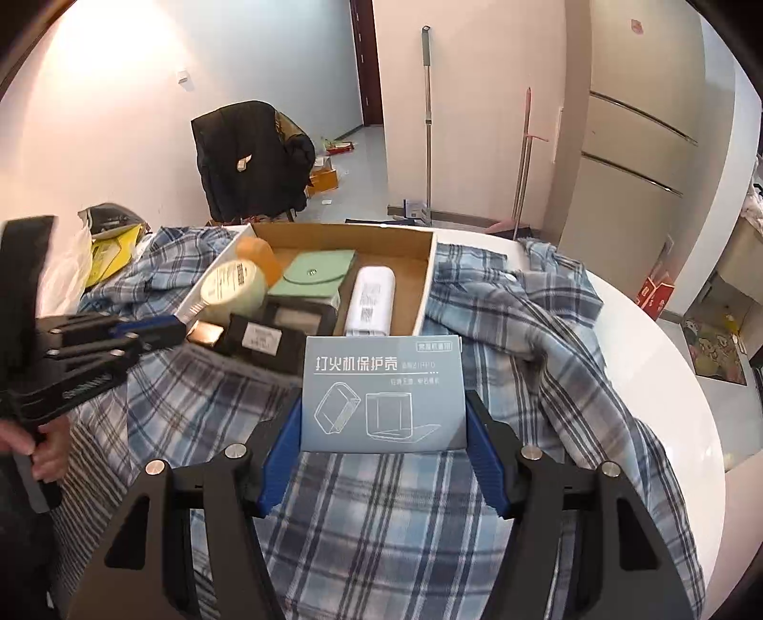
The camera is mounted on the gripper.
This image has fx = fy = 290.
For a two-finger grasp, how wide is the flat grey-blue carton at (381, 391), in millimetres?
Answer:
62
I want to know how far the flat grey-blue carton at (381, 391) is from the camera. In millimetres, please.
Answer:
107
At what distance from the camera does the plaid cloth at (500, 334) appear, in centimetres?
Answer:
23.8
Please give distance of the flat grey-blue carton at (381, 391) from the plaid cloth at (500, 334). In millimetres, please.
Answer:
167
